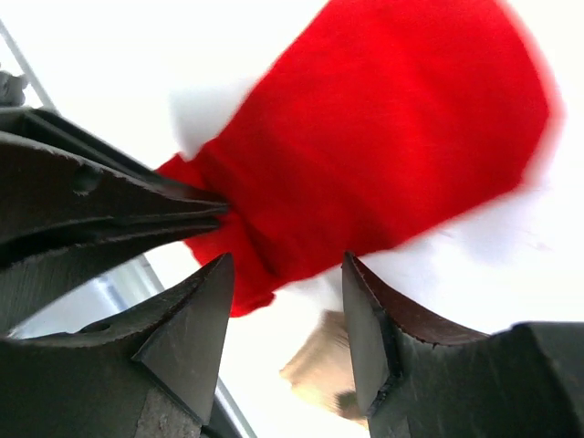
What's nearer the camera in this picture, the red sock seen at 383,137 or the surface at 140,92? The red sock seen at 383,137
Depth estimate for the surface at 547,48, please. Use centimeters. Roughly 9.2 cm
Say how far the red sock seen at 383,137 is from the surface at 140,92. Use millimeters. Roughly 127 mm
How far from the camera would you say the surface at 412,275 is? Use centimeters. Roughly 14.7 cm
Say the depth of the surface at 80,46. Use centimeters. Roughly 18.4 cm
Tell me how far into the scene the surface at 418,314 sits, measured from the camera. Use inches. Roughly 3.3 in
